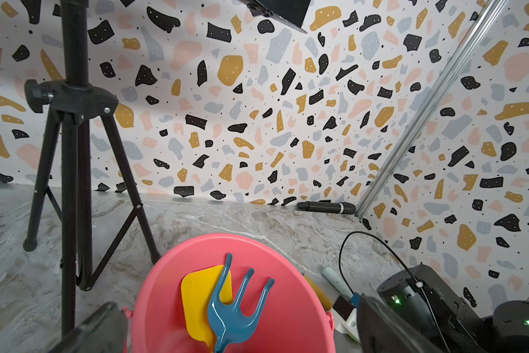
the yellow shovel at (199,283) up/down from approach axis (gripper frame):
Down by 0.18 metres.
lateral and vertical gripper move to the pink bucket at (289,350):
Right by 0.06 metres / down by 0.23 metres.
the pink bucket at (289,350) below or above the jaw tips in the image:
Below.
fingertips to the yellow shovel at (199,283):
0.25 metres.
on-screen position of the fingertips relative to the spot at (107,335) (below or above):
Above.
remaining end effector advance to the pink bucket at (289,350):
0.12 metres.
